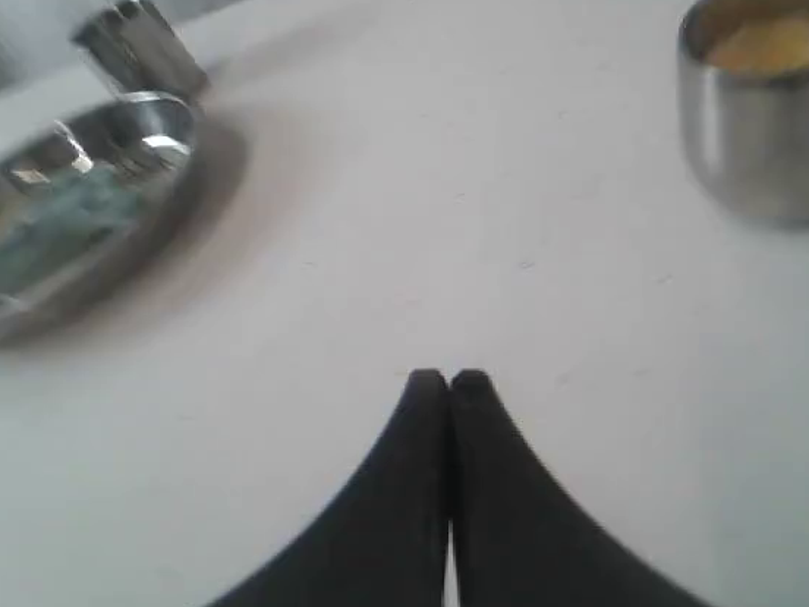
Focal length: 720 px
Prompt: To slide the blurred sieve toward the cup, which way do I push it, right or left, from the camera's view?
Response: right

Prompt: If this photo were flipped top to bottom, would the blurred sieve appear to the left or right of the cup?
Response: left

